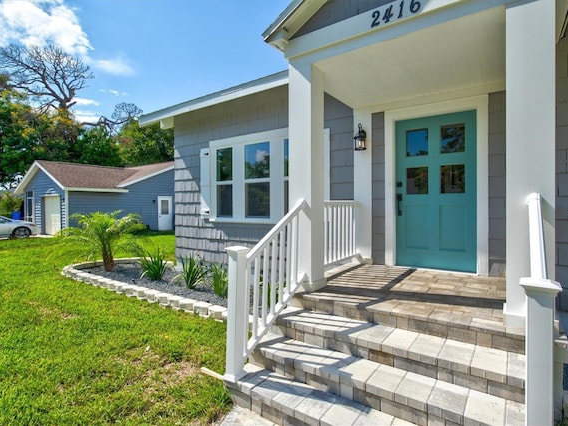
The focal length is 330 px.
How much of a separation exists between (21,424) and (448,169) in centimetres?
446

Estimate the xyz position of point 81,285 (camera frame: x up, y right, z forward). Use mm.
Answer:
(-1152, -3223, 5238)

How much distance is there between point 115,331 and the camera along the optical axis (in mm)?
3398

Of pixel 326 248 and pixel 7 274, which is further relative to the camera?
pixel 7 274

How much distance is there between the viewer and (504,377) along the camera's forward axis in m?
1.82

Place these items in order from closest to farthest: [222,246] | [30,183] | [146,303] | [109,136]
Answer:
[146,303], [222,246], [30,183], [109,136]

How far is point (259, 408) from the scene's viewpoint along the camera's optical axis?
2.20m

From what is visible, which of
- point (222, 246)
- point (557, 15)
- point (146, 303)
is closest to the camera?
point (557, 15)

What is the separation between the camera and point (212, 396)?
2.34 m

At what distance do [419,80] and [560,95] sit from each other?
4.17ft

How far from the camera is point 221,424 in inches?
82.8

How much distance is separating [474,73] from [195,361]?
3854 millimetres

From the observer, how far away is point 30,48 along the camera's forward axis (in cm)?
2346

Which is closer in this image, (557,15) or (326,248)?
(557,15)

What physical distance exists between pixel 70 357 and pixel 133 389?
0.86m

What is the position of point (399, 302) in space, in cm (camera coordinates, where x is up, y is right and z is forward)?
(-76, 99, 278)

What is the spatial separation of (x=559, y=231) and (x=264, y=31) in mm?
3467

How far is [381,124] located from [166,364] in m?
3.67

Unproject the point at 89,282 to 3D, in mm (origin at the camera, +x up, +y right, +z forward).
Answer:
(-1146, -3212, 5433)

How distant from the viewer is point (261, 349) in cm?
259

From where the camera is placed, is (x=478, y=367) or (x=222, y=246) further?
(x=222, y=246)

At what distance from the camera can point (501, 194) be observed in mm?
3566

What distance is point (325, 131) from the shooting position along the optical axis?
4686mm
